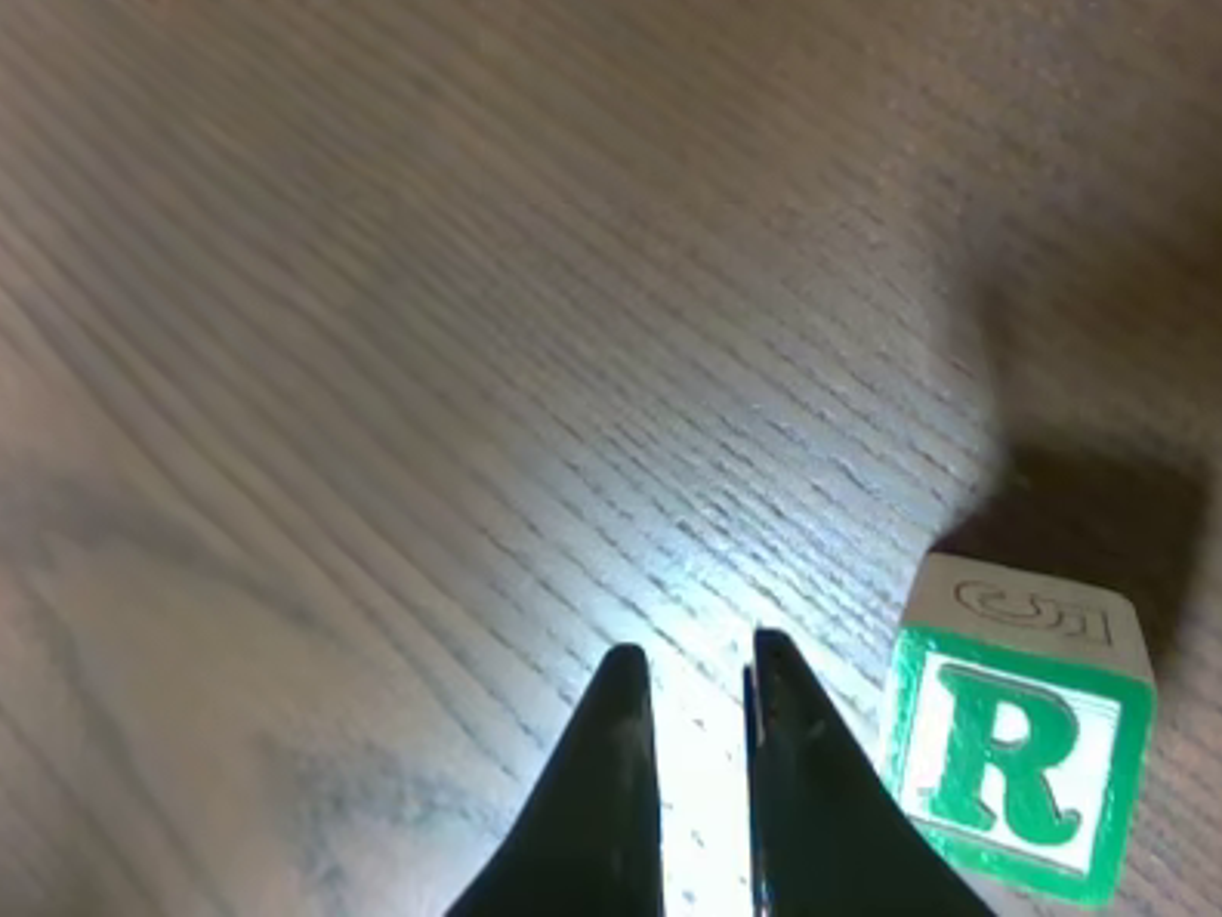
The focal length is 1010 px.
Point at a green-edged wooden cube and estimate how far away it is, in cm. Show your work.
Pixel: (1022, 683)
Edges: (887, 701), (1143, 757)
Apparent span = sqrt((1143 - 887)^2 + (757 - 701)^2) = 262 px
True span ≈ 2.9 cm
Depth = focal length * true span / apparent span = 1010 * 2.9 / 262 = 11.2 cm
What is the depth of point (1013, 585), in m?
0.140
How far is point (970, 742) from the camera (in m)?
0.121
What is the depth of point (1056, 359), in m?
0.141
